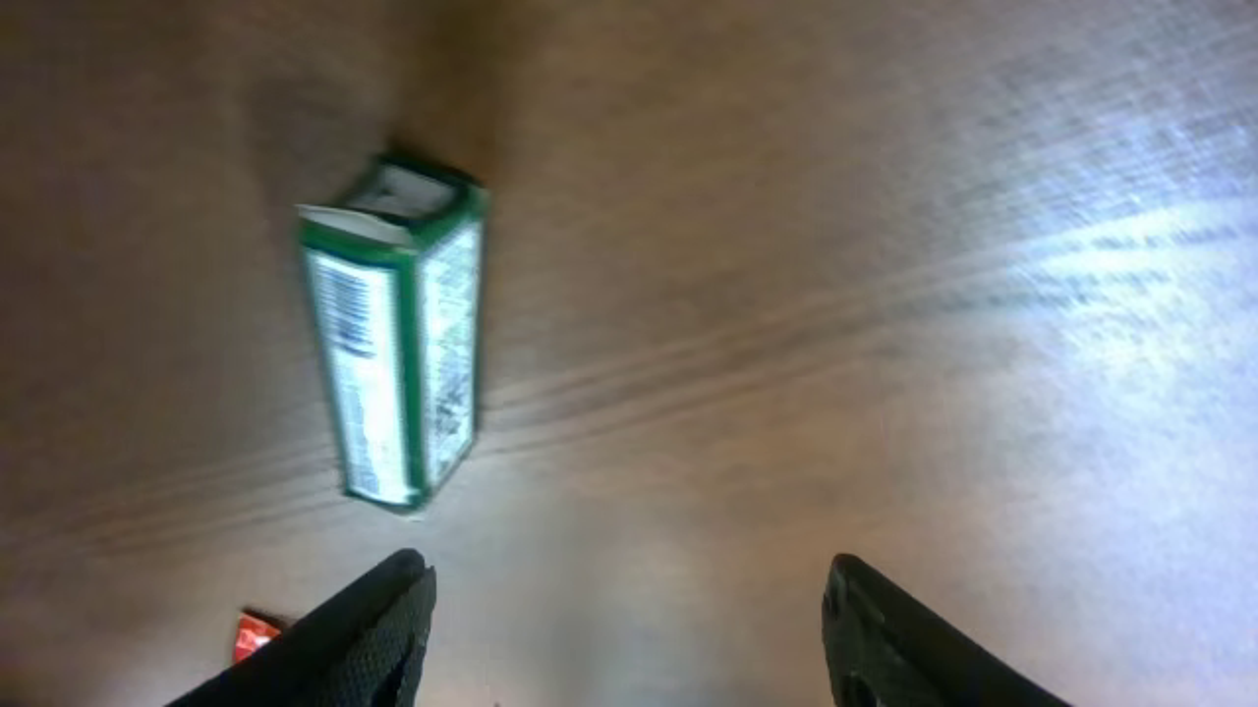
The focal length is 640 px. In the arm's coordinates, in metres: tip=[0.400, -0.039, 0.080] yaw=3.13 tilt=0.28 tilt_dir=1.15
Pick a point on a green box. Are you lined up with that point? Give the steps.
Green box: at (390, 242)
Where the gripper would land: (664, 273)
Offset right in the picture ≈ -0.053 m
Offset up in the picture ≈ 0.023 m
Picture right, in the arm's axes = (cos(yaw), sin(yaw)) = (cos(3.13), sin(3.13)) = (-1.000, 0.012)
Picture up, in the arm's axes = (-sin(yaw), cos(yaw)) = (-0.012, -1.000)
Move = offset right * picture right + offset up * picture up = -0.053 * (-1.000, 0.012) + 0.023 * (-0.012, -1.000) = (0.053, -0.024) m
Target = tip + move = (0.400, -0.039) + (0.053, -0.024) = (0.453, -0.063) m
Length of the move = sqrt(0.053^2 + (-0.024)^2) = 0.058 m
Lined up (within 0.02 m)? 0.058 >= 0.02, so no
